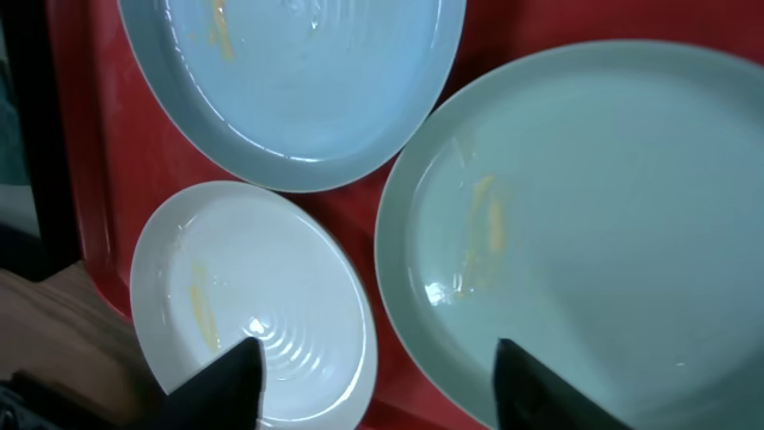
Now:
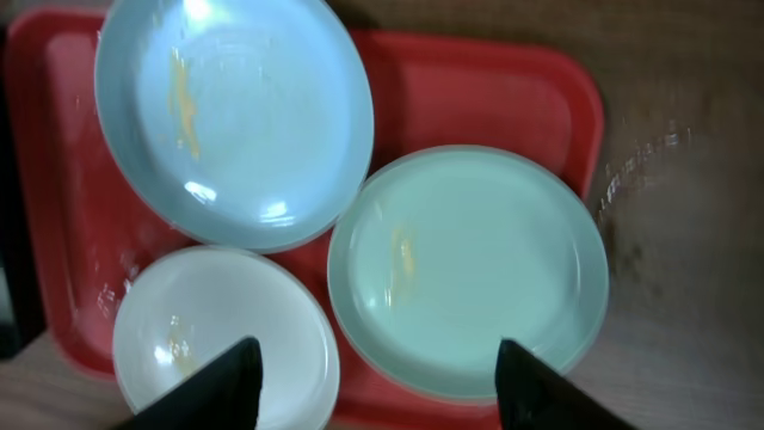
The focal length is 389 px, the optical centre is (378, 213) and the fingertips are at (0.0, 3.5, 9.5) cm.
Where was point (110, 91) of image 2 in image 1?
out of view
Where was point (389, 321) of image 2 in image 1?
[456, 318]
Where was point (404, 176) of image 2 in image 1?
[505, 94]
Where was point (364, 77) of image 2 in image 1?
out of view
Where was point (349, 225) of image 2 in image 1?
[411, 169]
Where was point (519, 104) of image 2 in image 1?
out of view
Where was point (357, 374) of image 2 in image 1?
[402, 376]
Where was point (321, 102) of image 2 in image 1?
out of view
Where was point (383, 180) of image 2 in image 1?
[470, 103]
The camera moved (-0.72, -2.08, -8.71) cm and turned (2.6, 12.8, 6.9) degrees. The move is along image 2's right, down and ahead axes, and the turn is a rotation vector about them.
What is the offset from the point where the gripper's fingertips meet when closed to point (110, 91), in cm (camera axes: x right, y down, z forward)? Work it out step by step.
Same point in image 1: out of view, so can't triangulate
Depth by eye ~ 25.3 cm
Right of the camera ~ -17.7 cm
Down from the camera ~ -8.1 cm
From the fingertips = (right, down, depth) - fingertips = (-17.7, -8.1, 25.3) - (0.0, 3.5, 9.5) = (-17.7, -11.6, 15.8) cm
Is that point where the fingertips would close? no
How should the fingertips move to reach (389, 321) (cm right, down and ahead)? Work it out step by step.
Same point in image 1: (456, 318)
Lens distortion: small
With the camera's turn undone = (456, 318) rotated by (-2.6, -12.8, -6.9) degrees = (382, 330)
Shift in y = 330 - 321 = 9 px, too small to triangulate
Depth by eye ~ 30.0 cm
Right of the camera = (x - centre x) * depth / focal length = (389 - 378) * 30.0 / 389 = 0.8 cm
Down from the camera = (y - centre y) * depth / focal length = (321 - 213) * 30.0 / 389 = 8.3 cm
From the fingertips = (right, down, depth) - fingertips = (0.8, 8.3, 30.0) - (0.0, 3.5, 9.5) = (0.8, 4.8, 20.5) cm
Is that point where the fingertips would close? no
